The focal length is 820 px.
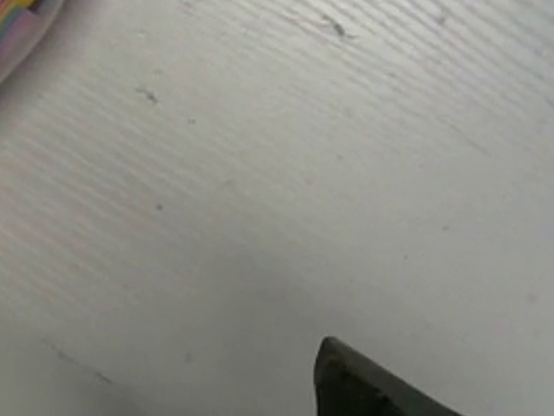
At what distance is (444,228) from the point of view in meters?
0.271

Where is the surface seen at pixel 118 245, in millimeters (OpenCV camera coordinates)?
(-53, 13, 271)

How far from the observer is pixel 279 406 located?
0.278 meters

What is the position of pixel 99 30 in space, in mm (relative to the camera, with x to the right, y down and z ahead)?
(-57, -57, 262)

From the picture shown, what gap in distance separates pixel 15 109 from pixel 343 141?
0.107 meters

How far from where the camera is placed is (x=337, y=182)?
0.881 feet

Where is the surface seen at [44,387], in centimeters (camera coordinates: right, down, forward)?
(-8.1, 6.3, 27.7)

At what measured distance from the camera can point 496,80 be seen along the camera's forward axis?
0.265 m

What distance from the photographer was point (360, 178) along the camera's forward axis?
0.268 metres

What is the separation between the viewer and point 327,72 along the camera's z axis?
10.40 inches

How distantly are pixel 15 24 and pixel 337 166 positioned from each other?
10.8 centimetres

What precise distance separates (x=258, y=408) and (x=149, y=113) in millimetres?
106

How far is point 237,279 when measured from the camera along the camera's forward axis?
0.273 metres

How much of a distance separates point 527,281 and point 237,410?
0.102 meters

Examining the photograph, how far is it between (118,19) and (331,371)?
0.522 ft

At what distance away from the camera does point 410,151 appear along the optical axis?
26.8cm

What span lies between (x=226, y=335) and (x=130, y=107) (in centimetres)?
8.2

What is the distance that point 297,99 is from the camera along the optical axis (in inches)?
10.45
